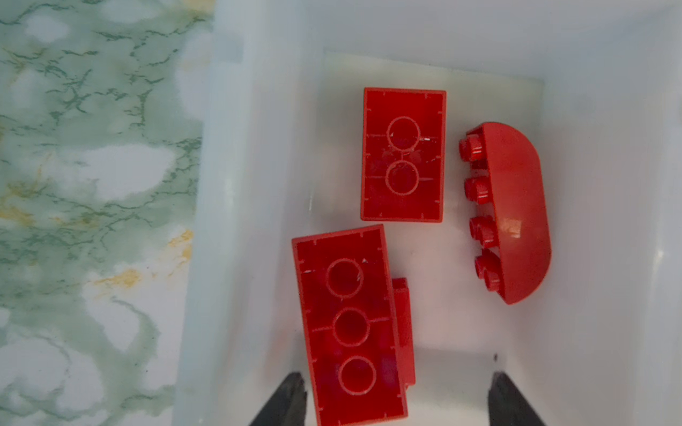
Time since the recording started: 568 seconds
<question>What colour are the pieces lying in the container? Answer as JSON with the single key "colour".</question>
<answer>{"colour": "red"}</answer>
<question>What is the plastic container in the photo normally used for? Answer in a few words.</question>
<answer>Holding or storing things</answer>
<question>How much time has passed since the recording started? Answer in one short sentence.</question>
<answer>568 seconds have passed since the recording started.</answer>
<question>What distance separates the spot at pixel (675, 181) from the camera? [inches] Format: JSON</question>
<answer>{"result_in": 3.0}</answer>
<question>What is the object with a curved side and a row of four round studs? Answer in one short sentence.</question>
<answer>It is a toy building brick.</answer>
